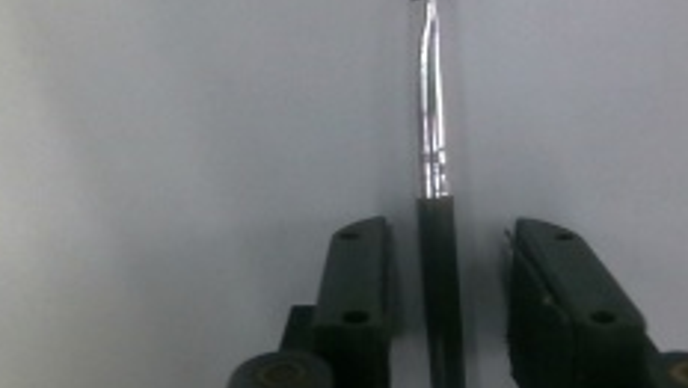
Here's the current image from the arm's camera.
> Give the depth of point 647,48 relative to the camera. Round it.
Depth: 10cm.
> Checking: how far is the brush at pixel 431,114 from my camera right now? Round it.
About 10cm.
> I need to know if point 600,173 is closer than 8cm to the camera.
no
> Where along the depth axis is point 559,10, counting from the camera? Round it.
10cm from the camera.
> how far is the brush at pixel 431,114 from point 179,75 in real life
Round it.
Looks like 4cm.
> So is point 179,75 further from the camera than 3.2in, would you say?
yes
